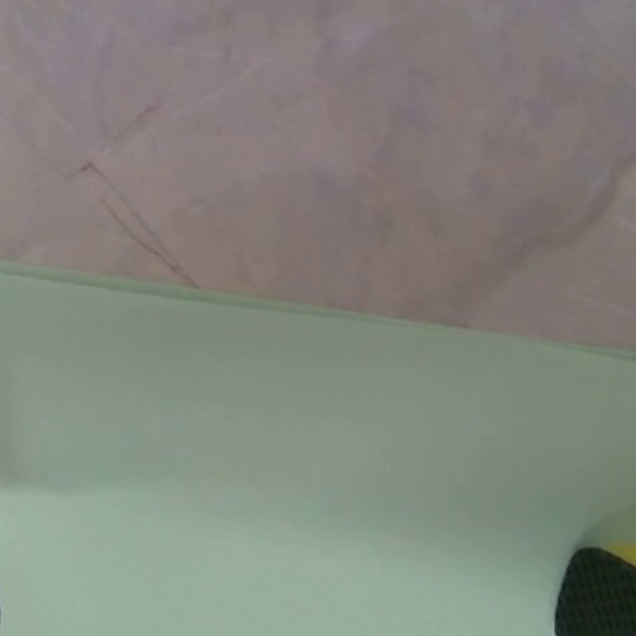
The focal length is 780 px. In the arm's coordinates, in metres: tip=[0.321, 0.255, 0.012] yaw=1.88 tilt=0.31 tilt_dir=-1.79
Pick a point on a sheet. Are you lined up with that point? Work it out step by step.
Sheet: at (348, 476)
Spot straight below the gripper: (303, 543)
Error right in the image: about 0.006 m
Error up in the image: about 0.011 m
Image right, in the arm's axes = (cos(yaw), sin(yaw)) = (cos(1.88), sin(1.88)) = (-0.304, 0.953)
Image up, in the arm's axes = (-sin(yaw), cos(yaw)) = (-0.953, -0.304)
Move = error right * image right + error up * image up = 0.006 * (-0.304, 0.953) + 0.011 * (-0.953, -0.304) = (-0.012, 0.002) m
New position = tip + move = (0.321, 0.255) + (-0.012, 0.002) = (0.309, 0.257) m
Length of the move = sqrt((-0.012)^2 + 0.002^2) = 0.012 m
Lined up (within 0.02 m)? 0.012 < 0.02, so yes
